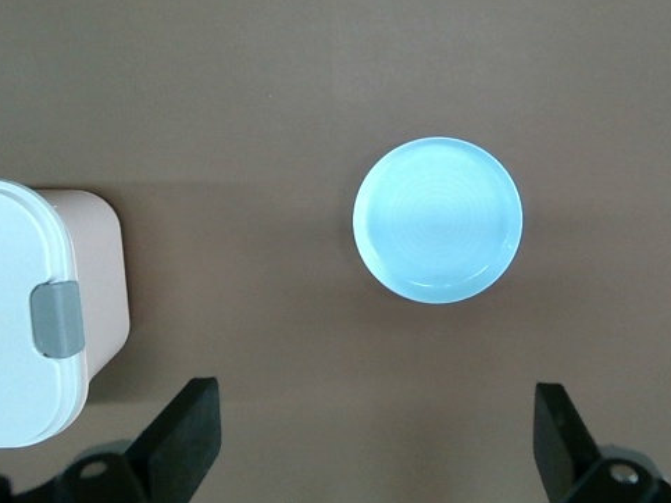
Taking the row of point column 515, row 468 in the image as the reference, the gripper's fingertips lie above it.
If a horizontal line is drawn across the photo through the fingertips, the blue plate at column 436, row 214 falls above it.
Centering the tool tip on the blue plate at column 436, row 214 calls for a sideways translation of 37 millimetres to the right.
